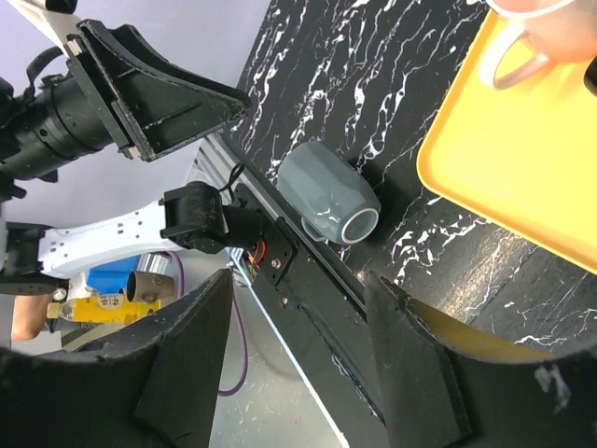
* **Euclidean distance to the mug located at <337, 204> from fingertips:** 228 millimetres
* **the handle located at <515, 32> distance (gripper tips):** 233 millimetres
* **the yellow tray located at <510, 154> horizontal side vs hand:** right
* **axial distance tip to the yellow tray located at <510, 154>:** 167 millimetres
